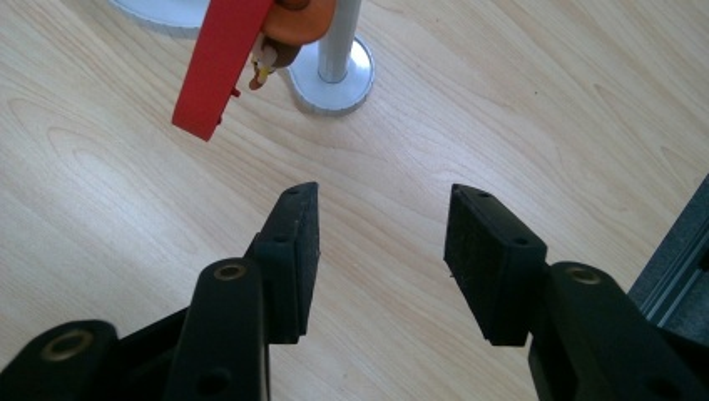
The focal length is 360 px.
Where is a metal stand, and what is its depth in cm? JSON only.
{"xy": [331, 71], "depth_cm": 23.2}
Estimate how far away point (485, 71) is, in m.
0.277
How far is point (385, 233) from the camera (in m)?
0.261
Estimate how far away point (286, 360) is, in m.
0.249
